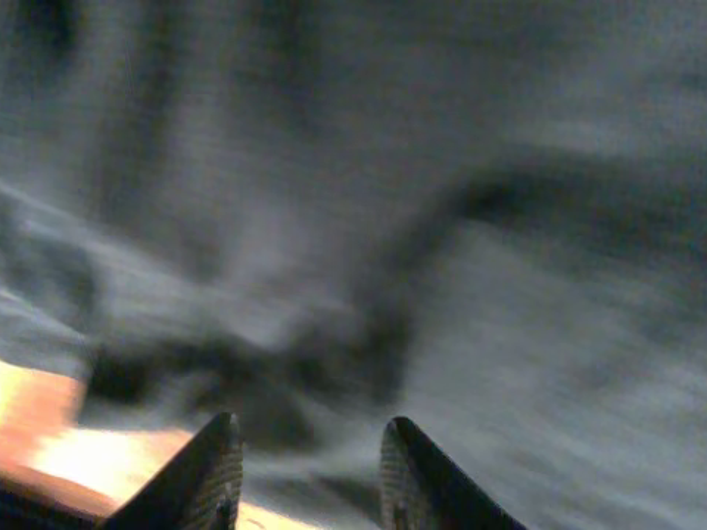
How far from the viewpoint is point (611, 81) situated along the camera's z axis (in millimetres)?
88

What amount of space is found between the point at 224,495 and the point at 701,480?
0.133 m

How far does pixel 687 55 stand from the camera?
0.273ft

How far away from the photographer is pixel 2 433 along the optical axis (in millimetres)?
206

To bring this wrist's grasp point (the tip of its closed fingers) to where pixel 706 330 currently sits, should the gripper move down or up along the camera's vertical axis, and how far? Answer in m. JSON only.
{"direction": "up", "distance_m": 0.020}

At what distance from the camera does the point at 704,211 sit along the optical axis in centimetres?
9.8

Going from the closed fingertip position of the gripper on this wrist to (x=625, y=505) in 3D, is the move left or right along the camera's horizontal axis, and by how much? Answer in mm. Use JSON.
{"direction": "right", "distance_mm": 92}

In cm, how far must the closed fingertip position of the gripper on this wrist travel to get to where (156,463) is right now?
13.6

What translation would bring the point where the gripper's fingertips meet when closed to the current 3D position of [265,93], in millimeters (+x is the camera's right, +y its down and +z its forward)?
(-9, -71, 4)

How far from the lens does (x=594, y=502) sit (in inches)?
6.14

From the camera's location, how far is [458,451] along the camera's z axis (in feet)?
0.507

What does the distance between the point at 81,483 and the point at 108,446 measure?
4.9 centimetres

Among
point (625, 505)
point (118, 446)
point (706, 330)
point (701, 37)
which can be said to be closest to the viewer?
point (701, 37)

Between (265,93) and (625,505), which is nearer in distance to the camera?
(265,93)

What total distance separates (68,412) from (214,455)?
0.491ft

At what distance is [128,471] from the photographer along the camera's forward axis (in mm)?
204

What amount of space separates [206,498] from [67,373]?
5.26 inches

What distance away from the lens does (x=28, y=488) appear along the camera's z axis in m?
0.236

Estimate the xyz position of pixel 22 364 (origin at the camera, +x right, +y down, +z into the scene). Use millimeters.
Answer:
(-126, 38, 170)

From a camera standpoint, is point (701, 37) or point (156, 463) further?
point (156, 463)

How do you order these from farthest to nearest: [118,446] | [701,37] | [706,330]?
[118,446] → [706,330] → [701,37]

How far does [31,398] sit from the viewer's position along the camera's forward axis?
18.3 cm

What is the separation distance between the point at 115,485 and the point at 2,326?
0.100m

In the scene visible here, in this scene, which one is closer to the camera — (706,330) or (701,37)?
(701,37)

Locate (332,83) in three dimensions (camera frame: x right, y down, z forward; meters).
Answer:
(-0.004, -0.036, 0.095)

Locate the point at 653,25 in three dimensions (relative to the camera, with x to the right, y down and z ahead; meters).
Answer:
(0.048, -0.039, 0.082)
